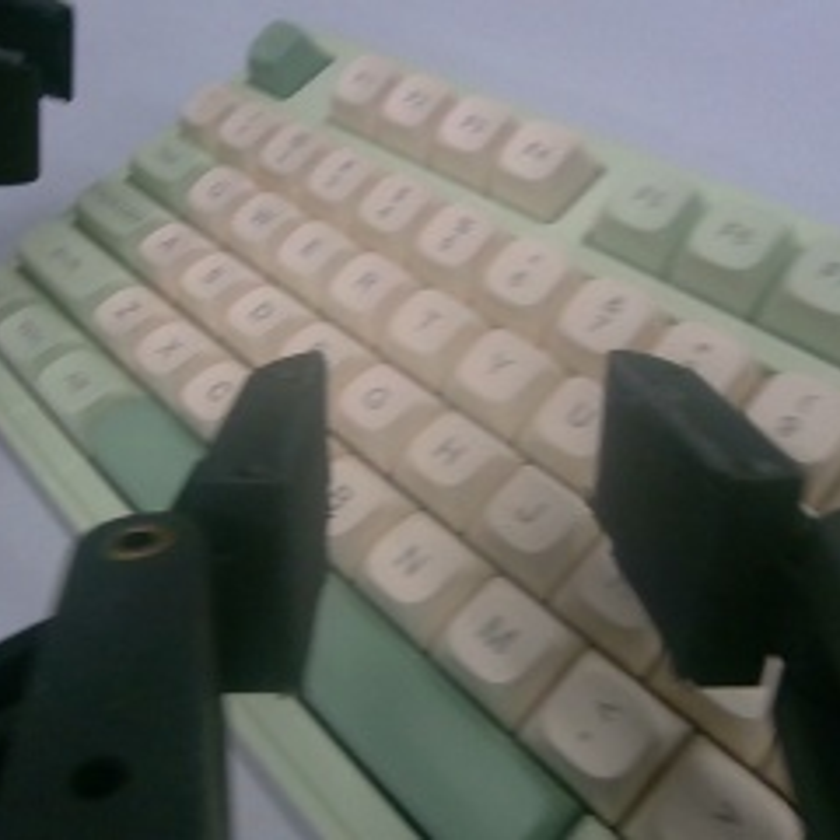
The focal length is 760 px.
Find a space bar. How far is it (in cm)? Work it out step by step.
Location: (453, 768)
Edges: (379, 779), (461, 692)
Size in the image = √((461 − 379)² + (779 − 692)²) = 120 px
Actual size ≈ 1.7 cm
Depth = focal length × actual size ÷ size in the image = 760 × 1.7 ÷ 120 = 10.8 cm
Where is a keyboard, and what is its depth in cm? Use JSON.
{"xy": [358, 215], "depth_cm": 17.1}
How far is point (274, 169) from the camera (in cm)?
18.6
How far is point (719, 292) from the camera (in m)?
0.14
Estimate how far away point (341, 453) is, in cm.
14.2
